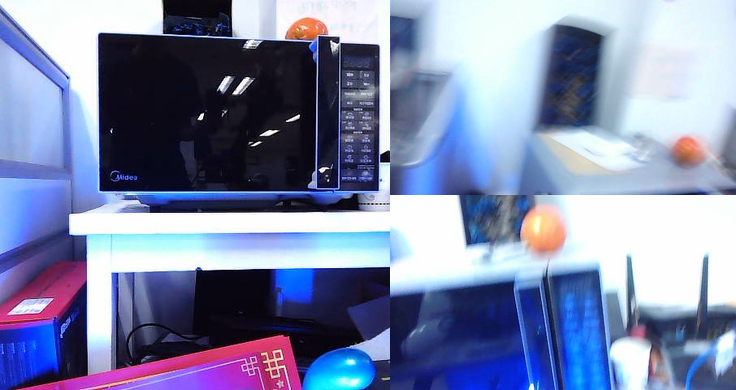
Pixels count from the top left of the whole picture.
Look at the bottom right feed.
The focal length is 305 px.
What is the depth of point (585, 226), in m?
0.852
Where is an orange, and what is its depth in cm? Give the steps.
Pixel: (543, 228)
Opposite edges: (521, 230), (566, 230)
Span in the image = 566 − 521 = 45 px
Actual span ≈ 7.4 cm
Distance = focal length × actual span ÷ span in the image = 305 × 7.4 ÷ 45 = 50.2 cm
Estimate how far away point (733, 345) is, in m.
0.509
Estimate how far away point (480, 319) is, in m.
0.454
